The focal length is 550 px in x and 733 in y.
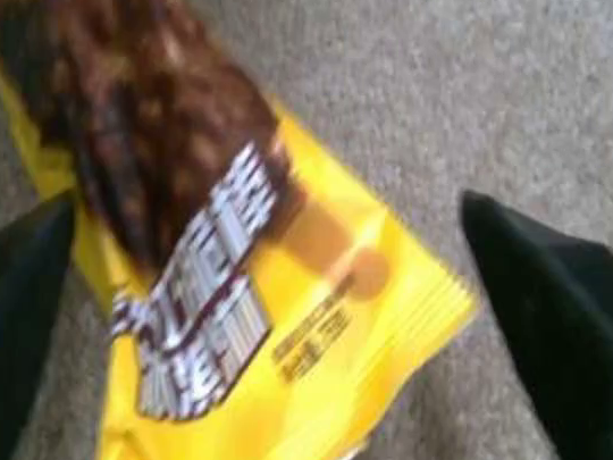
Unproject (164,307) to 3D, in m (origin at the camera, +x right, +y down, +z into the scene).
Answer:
(-0.031, 0.012, 0.116)

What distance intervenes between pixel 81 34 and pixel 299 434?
8.2 cm

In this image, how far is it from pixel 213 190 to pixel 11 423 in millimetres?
52

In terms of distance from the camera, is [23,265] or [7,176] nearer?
[23,265]

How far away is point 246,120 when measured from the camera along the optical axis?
0.399 ft

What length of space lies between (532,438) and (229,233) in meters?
0.105

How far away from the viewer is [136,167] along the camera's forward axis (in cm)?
12.0

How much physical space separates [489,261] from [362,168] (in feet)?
0.187

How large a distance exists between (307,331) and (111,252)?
0.147 ft

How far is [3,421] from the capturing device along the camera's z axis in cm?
8.5

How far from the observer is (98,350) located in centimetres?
13.3

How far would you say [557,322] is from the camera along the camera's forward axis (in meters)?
0.105

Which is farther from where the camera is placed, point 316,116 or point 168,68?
point 316,116

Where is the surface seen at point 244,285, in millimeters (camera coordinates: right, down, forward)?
(-13, 9, 115)

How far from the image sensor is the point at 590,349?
0.316 ft

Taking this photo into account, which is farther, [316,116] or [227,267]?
[316,116]

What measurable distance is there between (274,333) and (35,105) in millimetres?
71

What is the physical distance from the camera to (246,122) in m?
0.121

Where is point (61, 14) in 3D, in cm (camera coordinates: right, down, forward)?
(-5.7, -3.8, 12.2)

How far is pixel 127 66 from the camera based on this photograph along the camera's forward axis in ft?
0.399

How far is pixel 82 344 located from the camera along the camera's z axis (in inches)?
5.21
